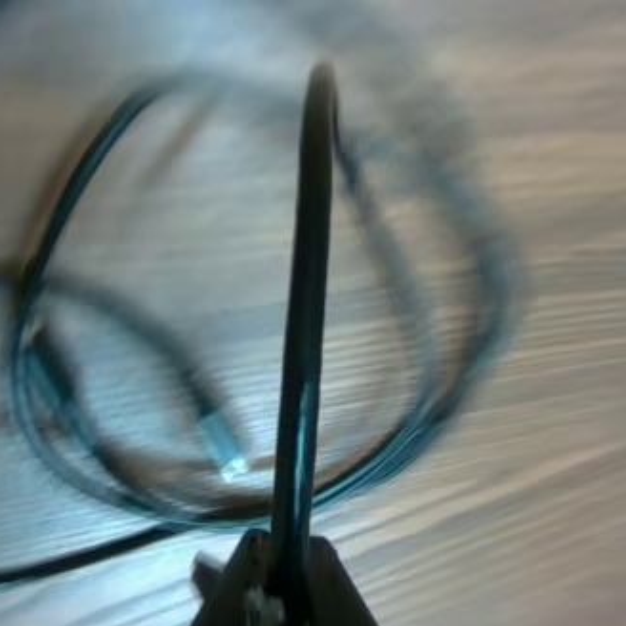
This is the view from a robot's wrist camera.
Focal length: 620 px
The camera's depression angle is 63°.
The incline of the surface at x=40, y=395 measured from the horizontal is 0°.
